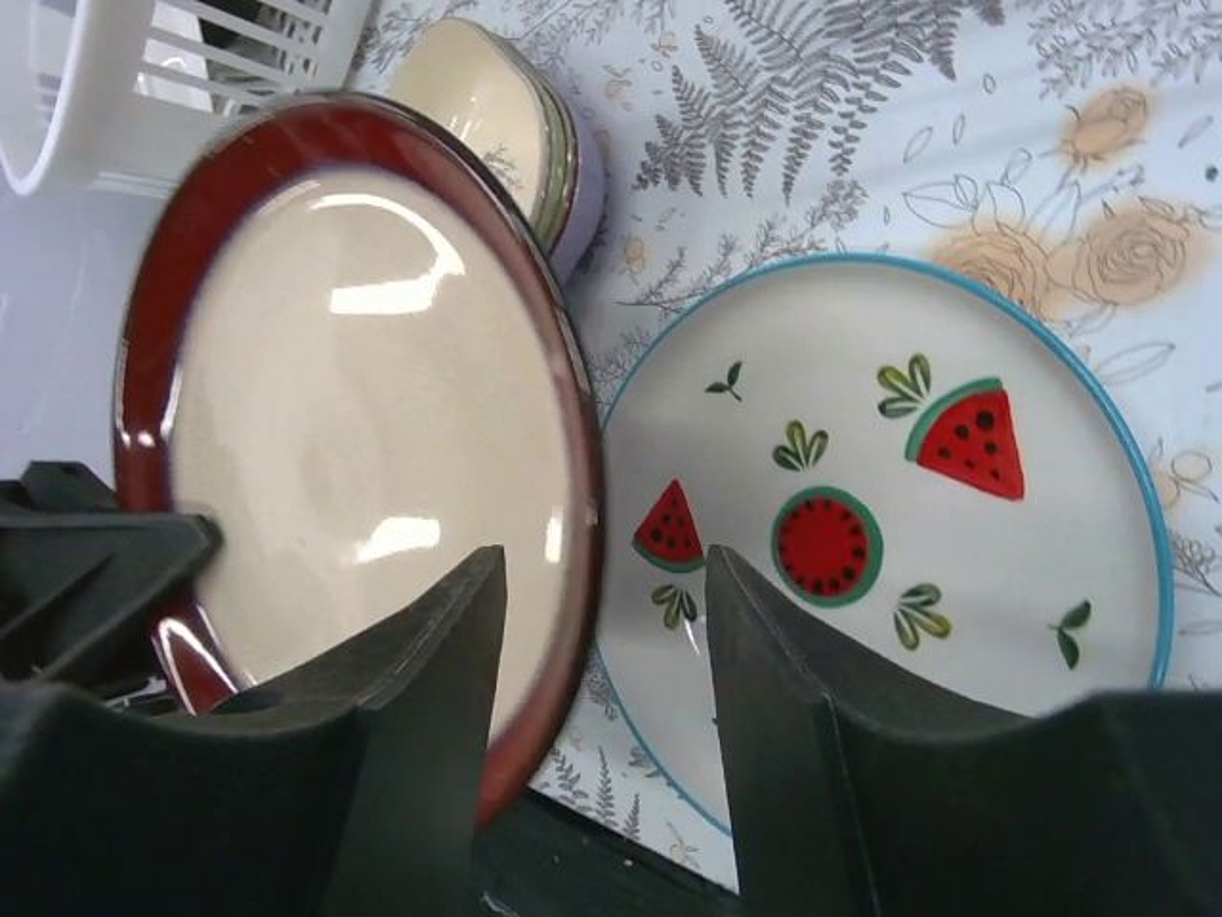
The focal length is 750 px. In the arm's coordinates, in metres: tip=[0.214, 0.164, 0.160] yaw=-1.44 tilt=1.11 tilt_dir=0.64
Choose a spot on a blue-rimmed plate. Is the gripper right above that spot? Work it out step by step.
Blue-rimmed plate: at (860, 421)
Going straight down, the gripper lands at: (608, 563)
Offset right in the image ~ -0.008 m (measured parallel to the ground, though from here the point appears right of the landing spot)
Offset up in the image ~ 0.036 m
Image right, in the arm's axes = (cos(yaw), sin(yaw)) = (cos(-1.44), sin(-1.44)) = (0.130, -0.991)
Image up, in the arm's axes = (-sin(yaw), cos(yaw)) = (0.991, 0.130)
Move = offset right * image right + offset up * image up = -0.008 * (0.130, -0.991) + 0.036 * (0.991, 0.130) = (0.035, 0.013) m
Goal = tip + move = (0.214, 0.164) + (0.035, 0.013) = (0.249, 0.177) m
Distance to move = sqrt(0.035**2 + 0.013**2) = 0.037 m
Lined up (within 0.02 m)? 0.037 >= 0.02, so no
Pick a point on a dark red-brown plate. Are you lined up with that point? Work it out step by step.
Dark red-brown plate: at (316, 134)
Going straight down, the gripper lands at: (608, 563)
Offset right in the image ~ -0.079 m
Offset up in the image ~ 0.104 m
Image right, in the arm's axes = (cos(yaw), sin(yaw)) = (cos(-1.44), sin(-1.44)) = (0.130, -0.991)
Image up, in the arm's axes = (-sin(yaw), cos(yaw)) = (0.991, 0.130)
Move = offset right * image right + offset up * image up = -0.079 * (0.130, -0.991) + 0.104 * (0.991, 0.130) = (0.093, 0.092) m
Goal = tip + move = (0.214, 0.164) + (0.093, 0.092) = (0.307, 0.256) m
Distance to move = sqrt(0.093**2 + 0.092**2) = 0.131 m
Lined up (within 0.02 m)? 0.131 >= 0.02, so no
